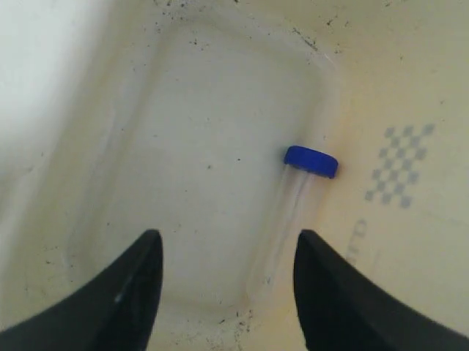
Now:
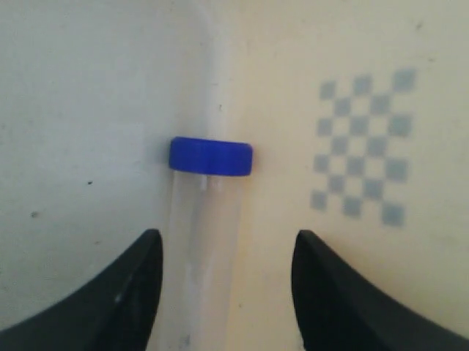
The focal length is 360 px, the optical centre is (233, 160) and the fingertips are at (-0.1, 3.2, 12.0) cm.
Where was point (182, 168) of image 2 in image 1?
[290, 163]
